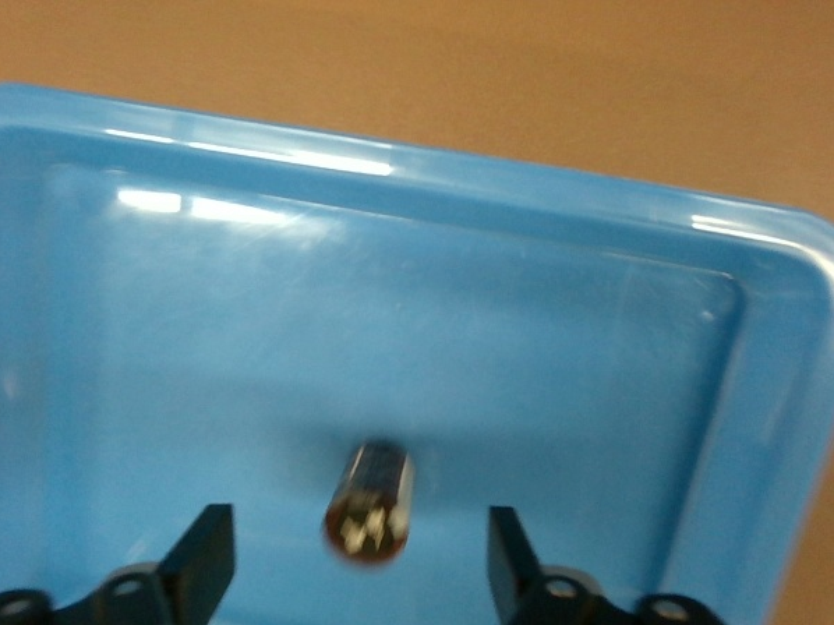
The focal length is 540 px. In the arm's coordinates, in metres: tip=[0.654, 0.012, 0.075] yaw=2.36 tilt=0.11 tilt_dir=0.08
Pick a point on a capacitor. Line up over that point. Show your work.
Capacitor: pixel (368, 512)
Where the gripper would land: (366, 517)
Error right in the picture ≈ 0.001 m
Error up in the picture ≈ 0.001 m
Picture right, in the arm's axes = (cos(yaw), sin(yaw)) = (cos(2.36), sin(2.36)) = (-0.710, 0.704)
Picture up, in the arm's axes = (-sin(yaw), cos(yaw)) = (-0.704, -0.710)
Move = error right × picture right + error up × picture up = 0.001 × (-0.710, 0.704) + 0.001 × (-0.704, -0.710) = (-0.001, 0.000) m
Goal = tip + move = (0.654, 0.012) + (-0.001, 0.000) = (0.653, 0.012) m
Distance to move = √((-0.001)² + 0.000²) = 0.001 m
Lined up to begin with (within 0.02 m)? 0.001 < 0.02, so yes
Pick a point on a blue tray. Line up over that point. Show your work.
Blue tray: pixel (195, 303)
Where the gripper would land: (366, 517)
Error right in the picture ≈ -0.075 m
Error up in the picture ≈ 0.068 m
Picture right, in the arm's axes = (cos(yaw), sin(yaw)) = (cos(2.36), sin(2.36)) = (-0.710, 0.704)
Picture up, in the arm's axes = (-sin(yaw), cos(yaw)) = (-0.704, -0.710)
Move = error right × picture right + error up × picture up = -0.075 × (-0.710, 0.704) + 0.068 × (-0.704, -0.710) = (0.005, -0.101) m
Goal = tip + move = (0.654, 0.012) + (0.005, -0.101) = (0.659, -0.089) m
Distance to move = √(0.005² + (-0.101)²) = 0.101 m
Lined up to begin with (within 0.02 m)? 0.101 ≥ 0.02, so no
